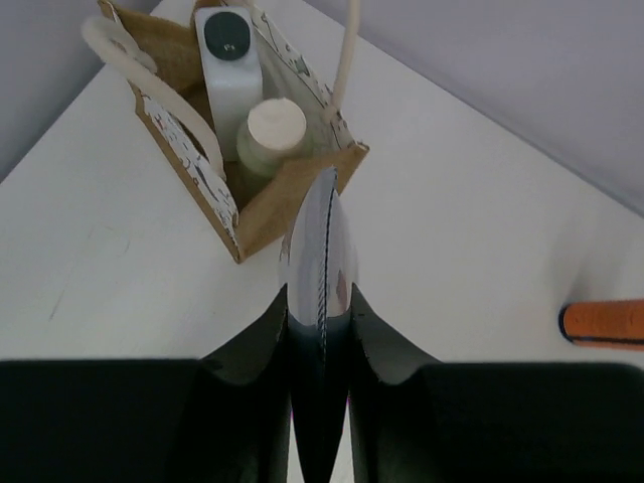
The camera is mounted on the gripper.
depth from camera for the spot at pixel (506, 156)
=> approximately 54.0 cm
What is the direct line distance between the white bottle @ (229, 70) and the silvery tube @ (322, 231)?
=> approximately 25.8 cm
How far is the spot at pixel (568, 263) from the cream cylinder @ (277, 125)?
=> approximately 43.7 cm
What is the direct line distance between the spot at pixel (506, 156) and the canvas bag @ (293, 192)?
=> approximately 35.0 cm
